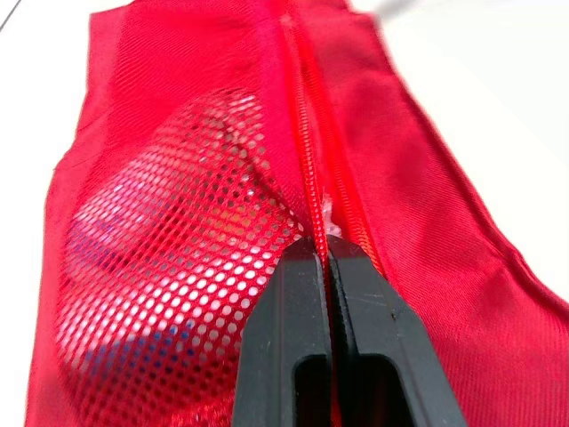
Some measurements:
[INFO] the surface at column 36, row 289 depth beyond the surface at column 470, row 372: 7.3 centimetres
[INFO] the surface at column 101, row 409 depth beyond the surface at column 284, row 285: 2.9 centimetres
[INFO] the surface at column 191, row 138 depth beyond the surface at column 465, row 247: 2.6 centimetres
